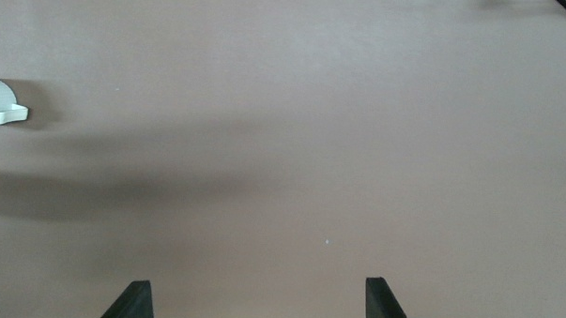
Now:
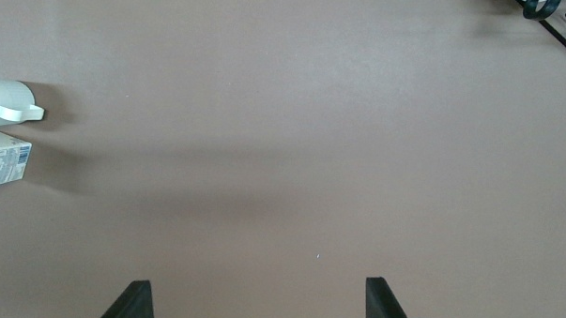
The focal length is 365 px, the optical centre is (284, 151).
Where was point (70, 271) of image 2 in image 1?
[72, 274]
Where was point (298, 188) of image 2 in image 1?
[304, 175]
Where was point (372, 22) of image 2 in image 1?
out of view
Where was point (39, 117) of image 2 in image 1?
[24, 117]
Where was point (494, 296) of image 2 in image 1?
[501, 269]
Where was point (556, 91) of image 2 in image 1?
[562, 62]
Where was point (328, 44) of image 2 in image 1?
[328, 23]
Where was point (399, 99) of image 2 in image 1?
[404, 78]
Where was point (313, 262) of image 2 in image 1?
[321, 248]
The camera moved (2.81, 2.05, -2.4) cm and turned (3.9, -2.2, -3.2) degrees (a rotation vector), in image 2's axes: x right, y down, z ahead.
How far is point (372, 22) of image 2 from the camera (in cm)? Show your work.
Match in image 1: out of view, so can't triangulate
Depth by eye ≈ 59.3 cm
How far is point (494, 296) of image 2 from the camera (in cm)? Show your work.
Match in image 1: (501, 269)
Lens distortion: small
Without the rotation = (501, 269) rotated by (-3.9, 2.2, 3.2) degrees = (518, 313)
Parallax in x = 518 - 494 = 24 px
Pixels from centre = 518 - 284 = 234 px
Depth = (focal length · move right - pixels from centre · move ahead) / parallax = (365 · 2.81 - 234 · (-2.4)) / 24 = (1025.65 - (-561.6)) / 24 = 1587.25 / 24 = 66.1 cm
